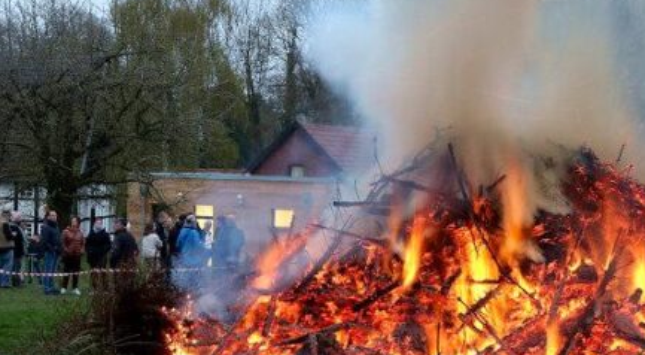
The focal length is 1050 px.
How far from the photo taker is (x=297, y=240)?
34.3 feet

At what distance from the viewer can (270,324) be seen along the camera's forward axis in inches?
358

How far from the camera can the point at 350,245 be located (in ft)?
33.1

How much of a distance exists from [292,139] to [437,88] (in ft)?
88.4

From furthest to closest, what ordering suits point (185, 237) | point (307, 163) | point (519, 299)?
point (307, 163)
point (185, 237)
point (519, 299)

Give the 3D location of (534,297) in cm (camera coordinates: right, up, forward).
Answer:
(176, -100, 886)

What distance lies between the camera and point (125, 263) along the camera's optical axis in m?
9.50

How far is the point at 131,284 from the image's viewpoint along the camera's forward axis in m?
9.26

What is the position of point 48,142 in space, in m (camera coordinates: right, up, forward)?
(-6.66, 0.85, 25.21)

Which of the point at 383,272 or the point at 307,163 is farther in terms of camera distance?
the point at 307,163

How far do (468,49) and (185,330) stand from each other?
4.01 metres

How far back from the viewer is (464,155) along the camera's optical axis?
10.2 meters

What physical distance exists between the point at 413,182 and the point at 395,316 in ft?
5.83

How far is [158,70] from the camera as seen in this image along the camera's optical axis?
25.8 metres

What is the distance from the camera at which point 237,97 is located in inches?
1310

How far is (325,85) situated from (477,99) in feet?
112

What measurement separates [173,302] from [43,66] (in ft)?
56.5

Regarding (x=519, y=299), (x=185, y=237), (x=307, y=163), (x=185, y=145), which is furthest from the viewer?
(x=307, y=163)

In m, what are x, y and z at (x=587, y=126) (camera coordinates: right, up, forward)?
(2.82, 0.55, 11.42)

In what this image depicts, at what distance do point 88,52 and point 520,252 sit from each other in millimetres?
18501

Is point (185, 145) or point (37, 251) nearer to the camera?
point (37, 251)

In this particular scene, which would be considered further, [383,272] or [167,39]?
[167,39]

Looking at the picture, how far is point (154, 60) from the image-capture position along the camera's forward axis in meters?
26.1
